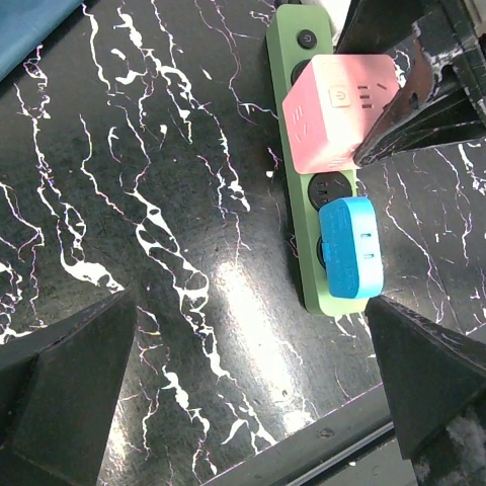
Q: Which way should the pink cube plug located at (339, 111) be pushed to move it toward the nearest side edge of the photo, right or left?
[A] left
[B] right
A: [B]
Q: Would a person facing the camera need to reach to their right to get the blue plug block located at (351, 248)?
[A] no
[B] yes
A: [A]
